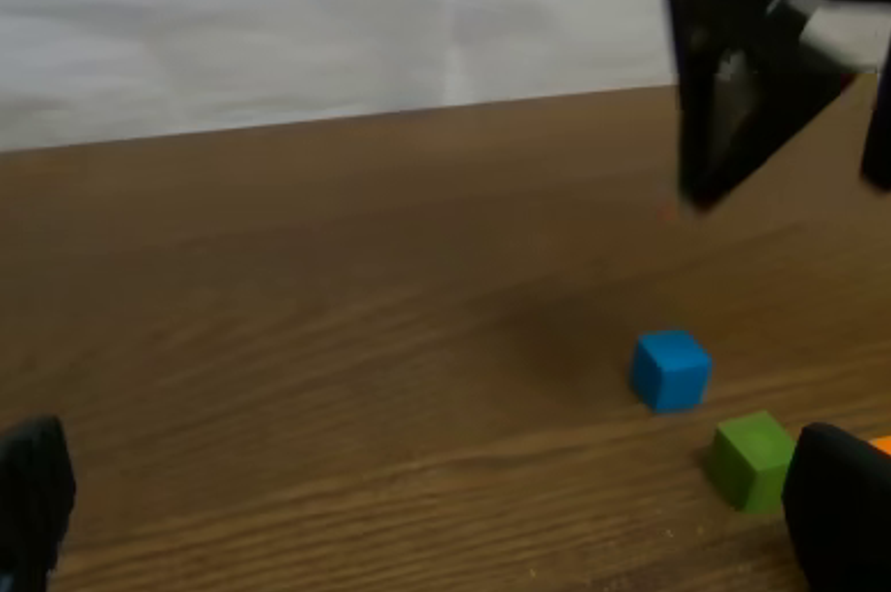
The estimated width of the blue cube is 3.5 centimetres.
The scene depth at the blue cube is 34.8 centimetres.
